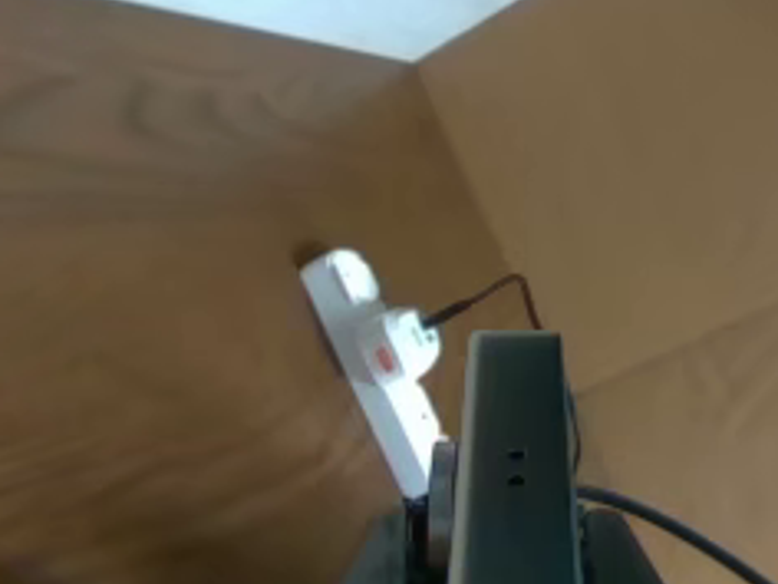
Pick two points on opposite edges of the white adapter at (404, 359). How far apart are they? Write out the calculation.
Real span ~ 7.0 cm
Edge pixels: (350, 385), (439, 343)
Apparent span = sqrt((439 - 350)**2 + (385 - 343)**2) = 98 px
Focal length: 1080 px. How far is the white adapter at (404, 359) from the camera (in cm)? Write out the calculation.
Distance from the camera = focal length * real span / apparent span = 1080 * 7.0 / 98 = 77.1 cm
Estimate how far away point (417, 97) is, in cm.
119.9
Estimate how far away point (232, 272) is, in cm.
70.5
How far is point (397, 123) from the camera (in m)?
1.11
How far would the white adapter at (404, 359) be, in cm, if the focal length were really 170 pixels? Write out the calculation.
Distance from the camera = focal length * real span / apparent span = 170 * 7.0 / 98 = 12.1 cm
